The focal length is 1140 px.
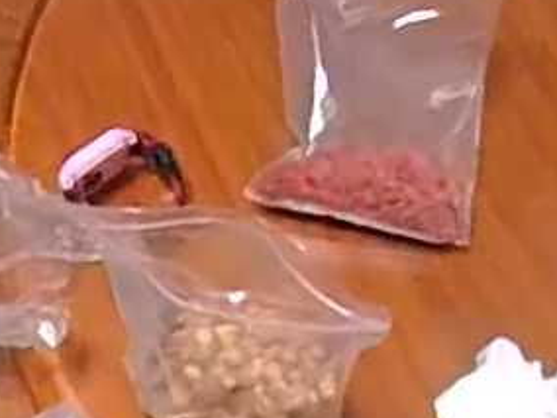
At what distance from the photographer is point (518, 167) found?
748 mm

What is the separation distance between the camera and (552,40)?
31.16 inches

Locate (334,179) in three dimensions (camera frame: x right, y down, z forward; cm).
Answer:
(3.2, -1.7, 66.1)

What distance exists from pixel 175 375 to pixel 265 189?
0.517ft

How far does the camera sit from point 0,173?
25.73 inches

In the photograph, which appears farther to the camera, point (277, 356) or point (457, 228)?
point (457, 228)

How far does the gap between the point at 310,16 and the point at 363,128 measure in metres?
0.073

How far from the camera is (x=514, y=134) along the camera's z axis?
755 millimetres

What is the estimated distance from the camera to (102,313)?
651mm

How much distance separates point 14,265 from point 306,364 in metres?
0.177

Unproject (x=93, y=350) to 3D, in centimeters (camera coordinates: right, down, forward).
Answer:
(-10.6, 8.1, 65.1)

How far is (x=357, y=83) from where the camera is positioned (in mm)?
686

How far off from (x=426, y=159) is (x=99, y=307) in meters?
0.211

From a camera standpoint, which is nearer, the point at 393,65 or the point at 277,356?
the point at 277,356

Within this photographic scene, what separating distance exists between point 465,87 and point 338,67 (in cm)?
7.7

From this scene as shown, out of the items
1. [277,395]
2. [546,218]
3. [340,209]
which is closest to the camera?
[277,395]

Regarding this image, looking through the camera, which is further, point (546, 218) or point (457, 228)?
point (546, 218)

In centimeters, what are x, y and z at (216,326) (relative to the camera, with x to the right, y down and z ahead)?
(-3.1, 5.9, 57.2)

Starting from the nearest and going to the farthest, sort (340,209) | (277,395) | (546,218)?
(277,395) → (340,209) → (546,218)

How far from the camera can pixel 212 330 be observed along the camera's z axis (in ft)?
1.872

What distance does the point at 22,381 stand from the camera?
0.661m

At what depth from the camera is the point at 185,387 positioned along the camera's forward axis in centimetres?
55.3

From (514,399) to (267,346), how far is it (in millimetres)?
130
